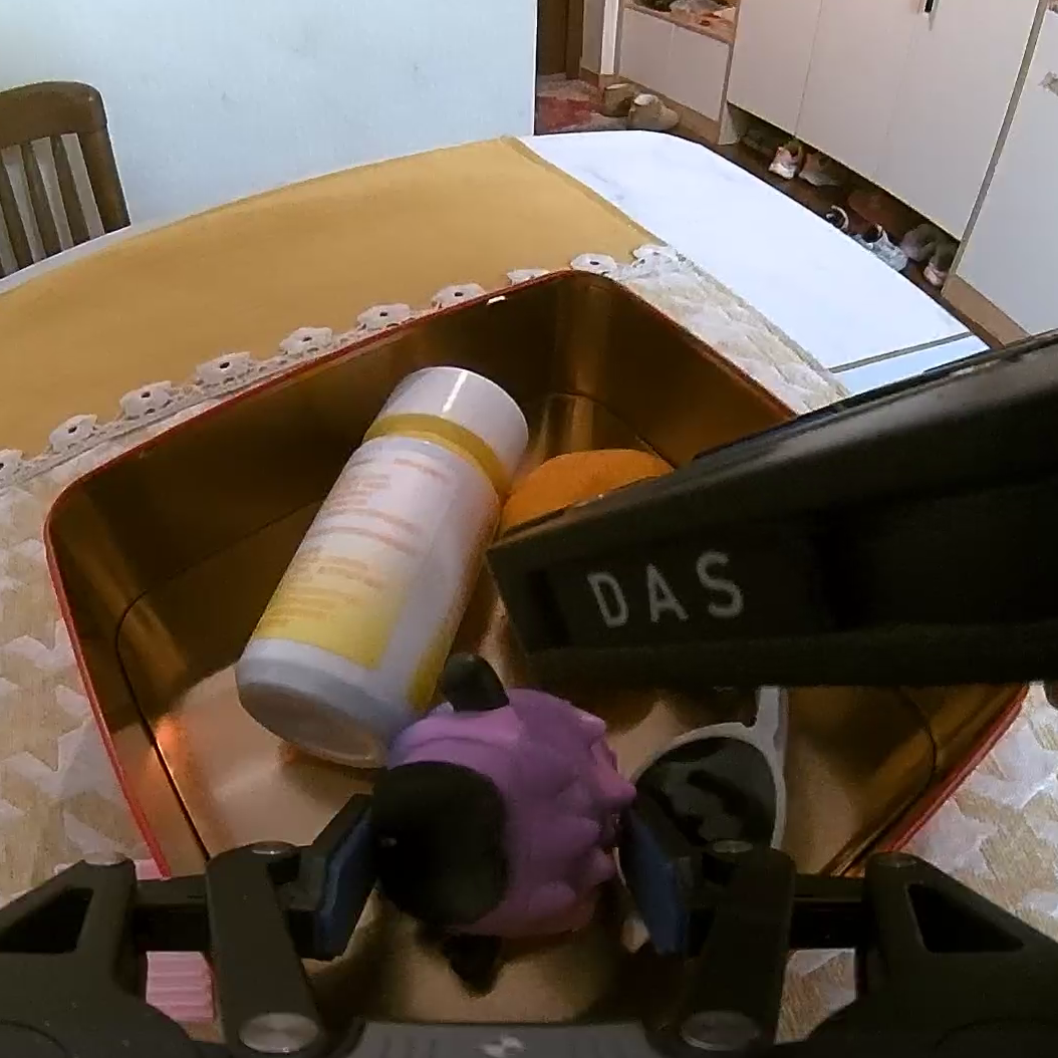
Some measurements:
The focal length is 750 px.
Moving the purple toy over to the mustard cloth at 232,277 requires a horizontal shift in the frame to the left.
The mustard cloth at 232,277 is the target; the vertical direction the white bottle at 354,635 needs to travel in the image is up.
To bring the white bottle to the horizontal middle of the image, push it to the right.
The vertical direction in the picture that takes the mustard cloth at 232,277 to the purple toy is down.
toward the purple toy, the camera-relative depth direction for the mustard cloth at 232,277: closer
